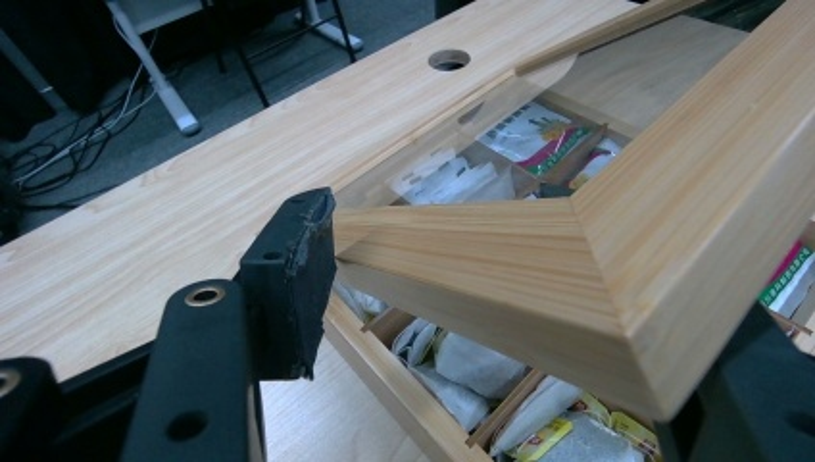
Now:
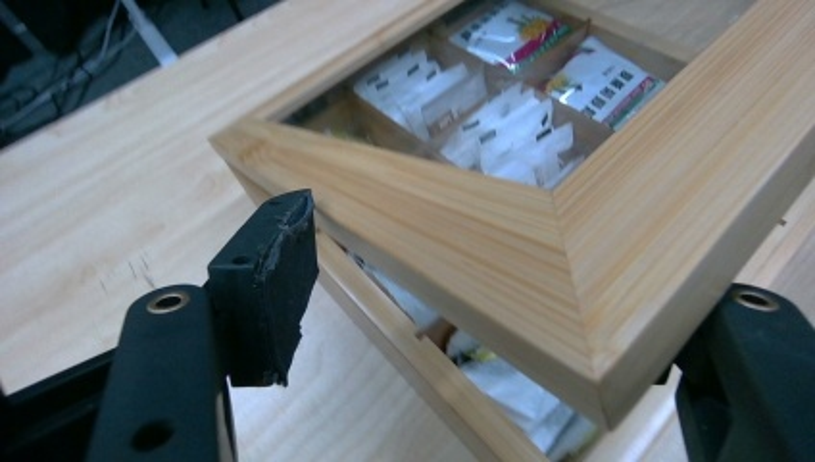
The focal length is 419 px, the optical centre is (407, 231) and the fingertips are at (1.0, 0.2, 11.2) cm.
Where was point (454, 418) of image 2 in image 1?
out of view
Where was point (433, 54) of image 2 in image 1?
[461, 152]
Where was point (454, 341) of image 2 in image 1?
[498, 442]
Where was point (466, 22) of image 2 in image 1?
[491, 121]
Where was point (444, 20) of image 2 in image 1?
[471, 119]
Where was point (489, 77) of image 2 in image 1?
[516, 177]
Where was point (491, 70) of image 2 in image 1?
[517, 170]
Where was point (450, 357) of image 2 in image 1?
[491, 455]
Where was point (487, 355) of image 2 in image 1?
[529, 455]
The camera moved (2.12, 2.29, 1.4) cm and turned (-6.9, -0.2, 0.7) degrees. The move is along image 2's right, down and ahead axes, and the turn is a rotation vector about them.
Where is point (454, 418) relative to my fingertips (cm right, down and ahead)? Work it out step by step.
Same point in image 1: out of view, so can't triangulate
Estimated depth ≈ 17.4 cm
Right of the camera = (x − centre x) × depth / focal length = (454 − 407) × 17.4 / 419 = 2.0 cm
Down from the camera = (y − centre y) × depth / focal length = (418 − 231) × 17.4 / 419 = 7.8 cm
Offset = (right, down, depth) − fingertips = (2.0, 7.8, 17.4) − (1.0, 0.2, 11.2) = (1.0, 7.6, 6.2) cm
Between the fingers? no
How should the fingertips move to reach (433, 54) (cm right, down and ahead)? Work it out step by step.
Same point in image 1: (461, 152)
Lens distortion: small
Without the rotation = (461, 152) rotated by (6.9, 0.2, -0.7) degrees = (463, 98)
Shift in y = 98 − 54 = 44 px
Pixels from centre = 98 − 231 = -133 px
Depth = (focal length × move down − pixels from centre × move ahead) / shift = (419 × 2.29 − (-133) × 1.4) / 44 = (959.51 − (-186.2)) / 44 = 1145.71 / 44 = 26.0 cm
Right of the camera = (x − centre x) × depth / focal length = (433 − 407) × 26.0 / 419 = 1.6 cm
Down from the camera = (y − centre y) × depth / focal length = (54 − 231) × 26.0 / 419 = -11.0 cm
Offset = (right, down, depth) − fingertips = (1.6, -11.0, 26.0) − (1.0, 0.2, 11.2) = (0.6, -11.2, 14.8) cm
Between the fingers? no
